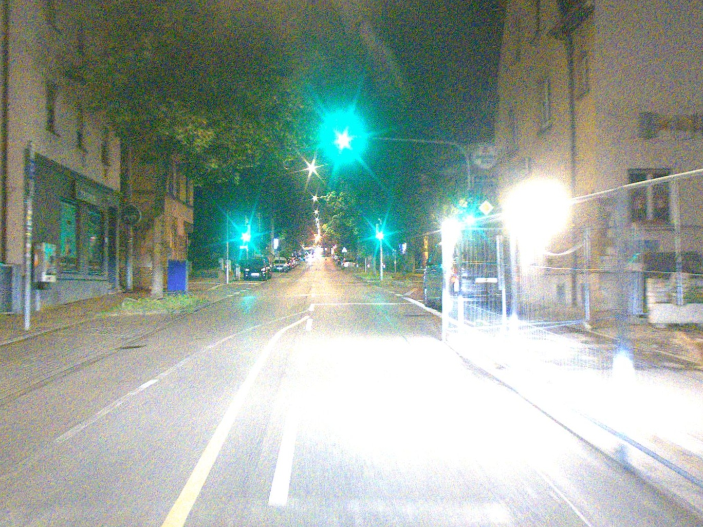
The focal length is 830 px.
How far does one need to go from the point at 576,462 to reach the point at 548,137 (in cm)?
2021

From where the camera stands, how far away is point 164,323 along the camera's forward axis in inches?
819

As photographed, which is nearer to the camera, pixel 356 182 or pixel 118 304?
pixel 118 304

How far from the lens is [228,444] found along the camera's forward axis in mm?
6837

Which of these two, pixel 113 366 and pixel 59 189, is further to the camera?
pixel 59 189

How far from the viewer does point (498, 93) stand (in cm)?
3241

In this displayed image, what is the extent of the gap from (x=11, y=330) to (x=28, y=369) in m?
5.68

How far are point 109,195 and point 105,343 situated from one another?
16044mm

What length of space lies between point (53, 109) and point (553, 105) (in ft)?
49.3

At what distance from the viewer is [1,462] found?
258 inches

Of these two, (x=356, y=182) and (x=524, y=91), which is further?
(x=356, y=182)

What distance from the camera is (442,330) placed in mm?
17233

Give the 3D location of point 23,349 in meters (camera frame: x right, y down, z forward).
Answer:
(-5.83, 1.45, 14.72)

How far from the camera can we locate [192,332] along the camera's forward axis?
59.1 feet

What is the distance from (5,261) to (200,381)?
13747mm

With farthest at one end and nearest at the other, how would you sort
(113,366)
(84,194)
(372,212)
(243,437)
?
(372,212) > (84,194) > (113,366) > (243,437)

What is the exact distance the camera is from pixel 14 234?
2208 centimetres

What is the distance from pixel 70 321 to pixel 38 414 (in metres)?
12.5

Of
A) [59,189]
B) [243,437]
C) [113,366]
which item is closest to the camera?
[243,437]

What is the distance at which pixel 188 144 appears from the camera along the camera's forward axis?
22903 mm

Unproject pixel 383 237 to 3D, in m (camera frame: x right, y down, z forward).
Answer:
(2.28, -1.78, 59.76)

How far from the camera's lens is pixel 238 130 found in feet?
83.7

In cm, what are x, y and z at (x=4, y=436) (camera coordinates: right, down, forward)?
(-317, 151, 755)
